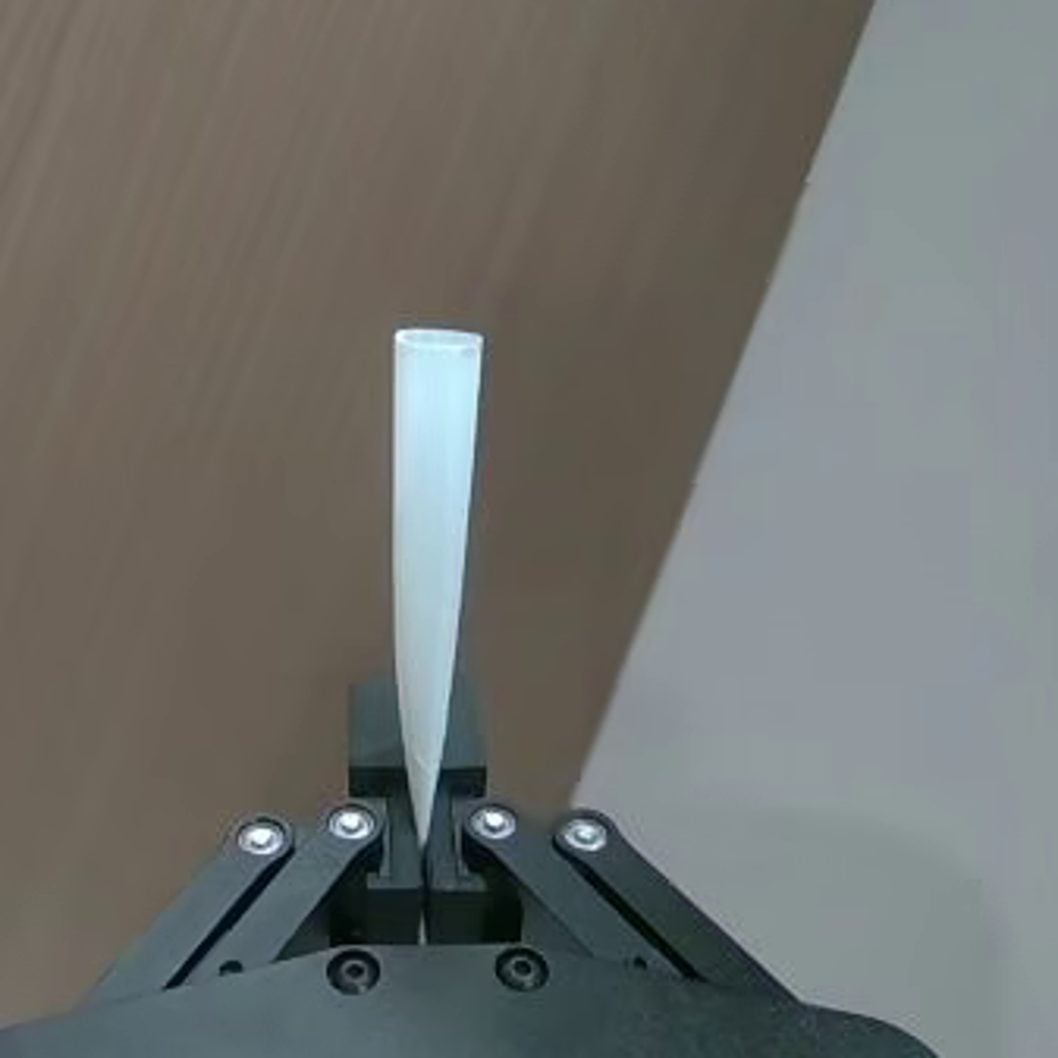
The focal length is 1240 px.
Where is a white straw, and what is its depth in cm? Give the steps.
Position in the image: (419, 582)
Endpoints: (412, 801), (440, 331)
Size in the image = √((440 − 412)² + (801 − 331)²) = 471 px
Real size ≈ 6.1 cm
Distance from the camera = focal length × real size ÷ size in the image = 1240 × 6.1 ÷ 471 = 16.1 cm
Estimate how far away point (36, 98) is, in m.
0.359
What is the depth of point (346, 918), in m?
0.156
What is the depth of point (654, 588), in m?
0.801
